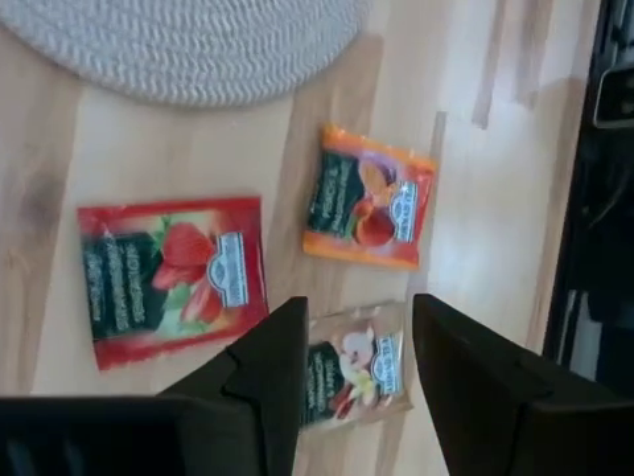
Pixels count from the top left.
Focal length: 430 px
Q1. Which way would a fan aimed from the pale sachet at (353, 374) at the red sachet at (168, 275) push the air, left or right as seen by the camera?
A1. left

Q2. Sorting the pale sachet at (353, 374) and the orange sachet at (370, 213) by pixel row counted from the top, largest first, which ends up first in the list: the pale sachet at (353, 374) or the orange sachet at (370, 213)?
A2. the pale sachet

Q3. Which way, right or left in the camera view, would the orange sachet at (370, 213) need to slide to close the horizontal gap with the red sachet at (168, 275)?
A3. left

